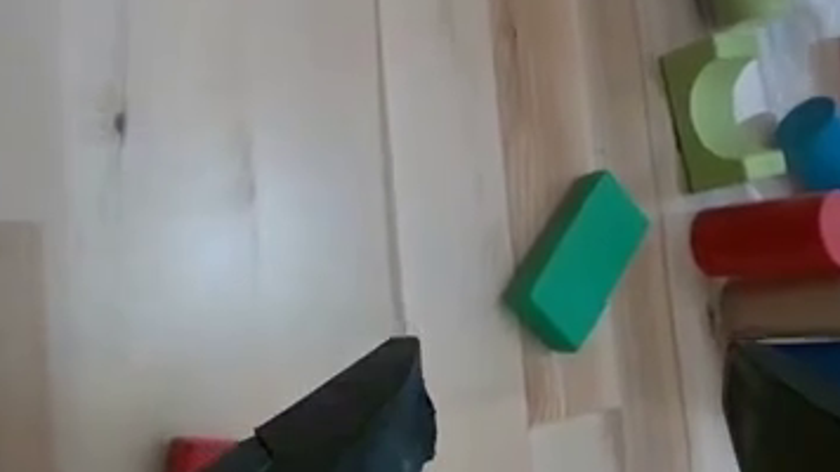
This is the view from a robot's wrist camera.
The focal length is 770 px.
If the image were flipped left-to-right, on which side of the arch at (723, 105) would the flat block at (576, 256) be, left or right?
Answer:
right
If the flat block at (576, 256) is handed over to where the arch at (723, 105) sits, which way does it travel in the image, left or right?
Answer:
right
